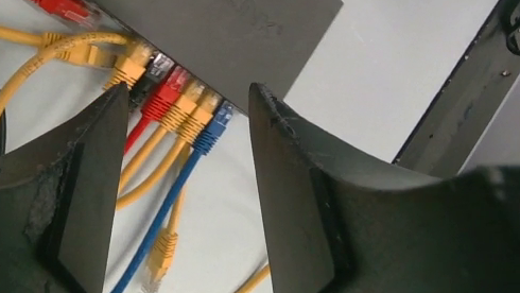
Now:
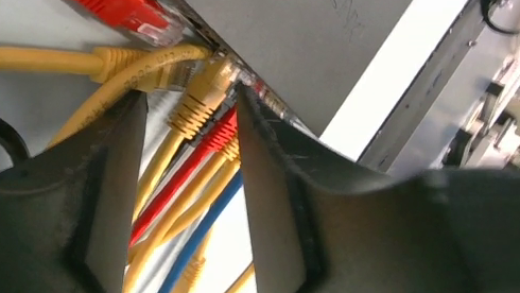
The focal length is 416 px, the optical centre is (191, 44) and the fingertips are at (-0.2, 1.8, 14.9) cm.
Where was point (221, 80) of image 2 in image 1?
[141, 58]
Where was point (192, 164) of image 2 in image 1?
[135, 133]
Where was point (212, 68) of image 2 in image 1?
[132, 49]
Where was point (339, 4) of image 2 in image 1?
[237, 3]
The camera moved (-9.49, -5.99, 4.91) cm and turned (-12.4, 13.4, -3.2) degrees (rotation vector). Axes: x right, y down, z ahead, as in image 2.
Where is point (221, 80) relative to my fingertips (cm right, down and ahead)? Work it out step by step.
In image 1: (141, 58)
Lens distortion: small
With the camera's turn undone = (141, 58) rotated by (12.4, -13.4, 3.2) degrees = (37, -41)
Shift in x = 37 - 221 = -184 px
Pixels from centre = 37 - 191 = -154 px
Depth = (focal length * move right - pixels from centre * move ahead) / shift = (416 * (-9.49) - (-154) * 4.91) / (-184) = (-3947.84 - (-756.14)) / (-184) = -3191.7 / (-184) = 17.3 cm
Right of the camera = (x - centre x) * depth / focal length = (221 - 191) * 17.3 / 416 = 1.2 cm
Down from the camera = (y - centre y) * depth / focal length = (80 - 44) * 17.3 / 416 = 1.5 cm
Offset = (right, down, depth) - fingertips = (1.2, 1.5, 17.3) - (-0.2, 1.8, 14.9) = (1.4, -0.3, 2.4) cm
Between the fingers? no
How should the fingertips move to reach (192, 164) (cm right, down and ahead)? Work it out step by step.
In image 1: (135, 133)
Lens distortion: small
With the camera's turn undone = (135, 133) rotated by (12.4, -13.4, 3.2) degrees = (30, 38)
Shift in x = 30 - 192 = -162 px
Pixels from centre = 30 - 191 = -161 px
Depth = (focal length * move right - pixels from centre * move ahead) / shift = (416 * (-9.49) - (-161) * 4.91) / (-162) = (-3947.84 - (-790.51)) / (-162) = -3157.33 / (-162) = 19.5 cm
Right of the camera = (x - centre x) * depth / focal length = (192 - 191) * 19.5 / 416 = 0.0 cm
Down from the camera = (y - centre y) * depth / focal length = (164 - 44) * 19.5 / 416 = 5.6 cm
Offset = (right, down, depth) - fingertips = (0.0, 5.6, 19.5) - (-0.2, 1.8, 14.9) = (0.2, 3.8, 4.6) cm
Between the fingers? no
